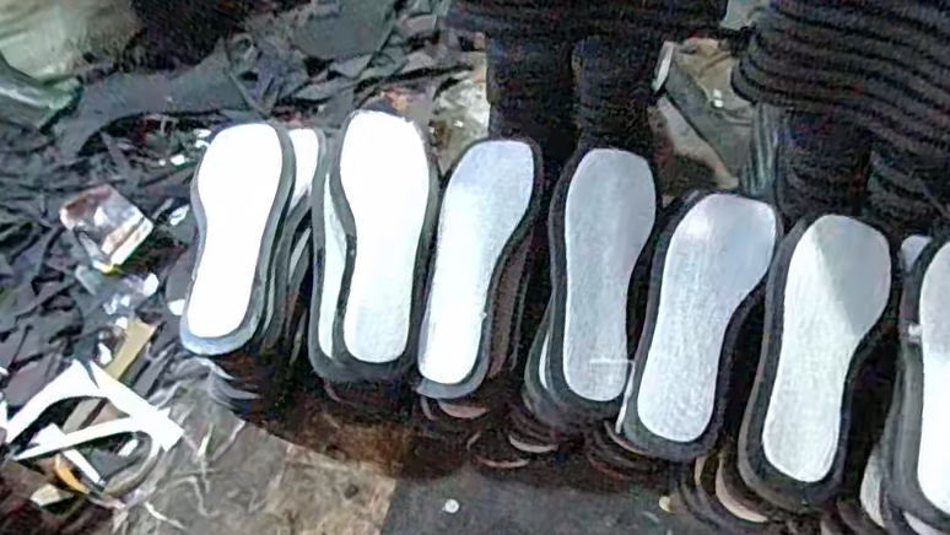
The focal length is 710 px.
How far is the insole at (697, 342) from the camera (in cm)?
53.1
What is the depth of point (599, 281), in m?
0.549
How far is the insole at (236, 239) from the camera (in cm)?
57.8
